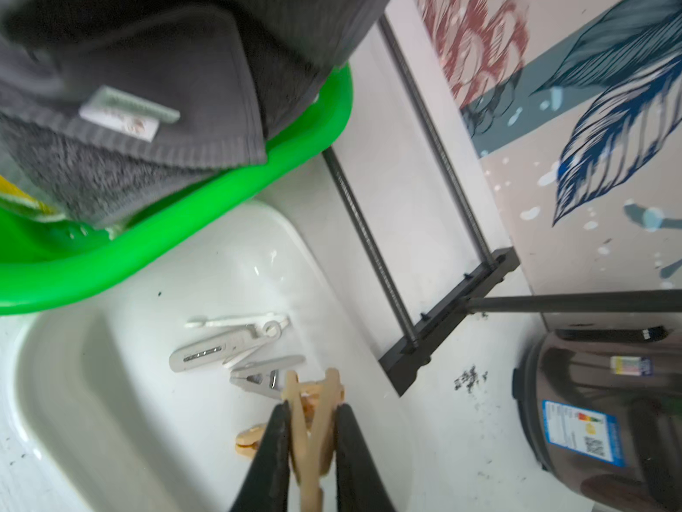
Question: Can you tell how far the point at column 265, row 472 is from the camera? Answer in inches.
Answer: The point at column 265, row 472 appears at a camera distance of 2.6 inches.

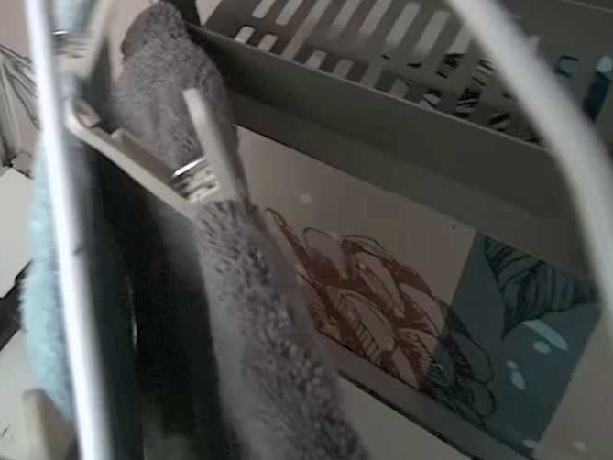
Question: Can you tell how far the point at column 443, row 438 is from the camera? Answer in inches.
Answer: The point at column 443, row 438 appears at a camera distance of 23.6 inches.

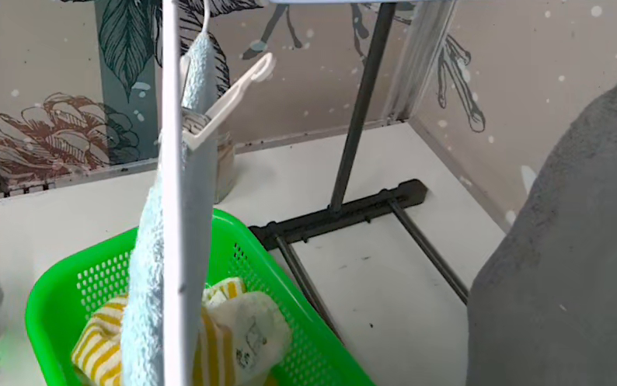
Question: Can you tell how far the point at column 535, row 322 is from the camera? Answer in inches.
Answer: The point at column 535, row 322 appears at a camera distance of 21.4 inches.

